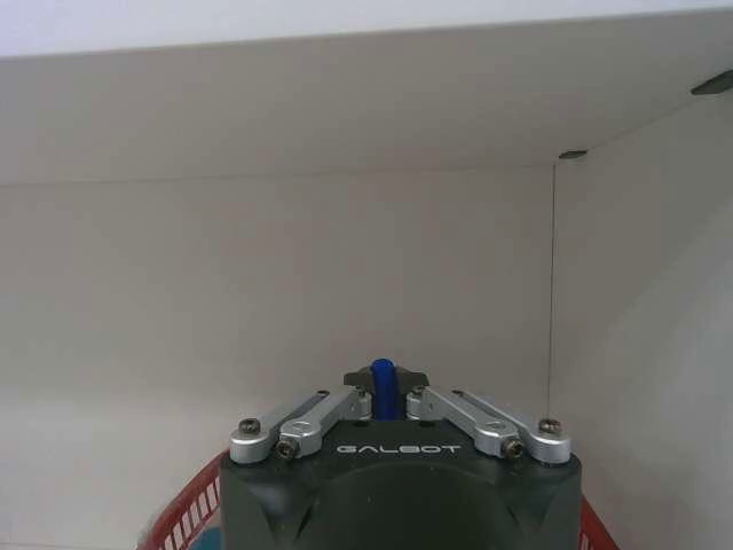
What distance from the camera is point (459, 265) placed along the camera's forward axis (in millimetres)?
327

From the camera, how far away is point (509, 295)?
325 mm

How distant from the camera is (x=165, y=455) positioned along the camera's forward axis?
36.5cm

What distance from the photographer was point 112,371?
36.4 cm

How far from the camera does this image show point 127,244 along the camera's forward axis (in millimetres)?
353

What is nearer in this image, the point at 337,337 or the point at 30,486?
the point at 337,337

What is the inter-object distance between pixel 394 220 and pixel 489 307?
0.09 meters

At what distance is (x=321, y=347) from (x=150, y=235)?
0.16 metres

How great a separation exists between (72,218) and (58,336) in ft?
0.32

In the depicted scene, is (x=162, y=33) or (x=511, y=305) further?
(x=511, y=305)

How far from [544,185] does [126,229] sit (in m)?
0.32

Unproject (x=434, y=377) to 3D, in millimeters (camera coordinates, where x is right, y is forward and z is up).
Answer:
(56, 339, -75)

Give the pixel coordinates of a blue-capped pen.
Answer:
[384,389]

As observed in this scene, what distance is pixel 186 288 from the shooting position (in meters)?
0.35

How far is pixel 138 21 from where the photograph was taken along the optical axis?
0.395ft

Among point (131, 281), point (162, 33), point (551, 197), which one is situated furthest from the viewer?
point (131, 281)

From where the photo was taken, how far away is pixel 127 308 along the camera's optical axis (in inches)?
14.06

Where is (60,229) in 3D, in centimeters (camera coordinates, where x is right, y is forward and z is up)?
(-24.2, 35.8, 3.9)
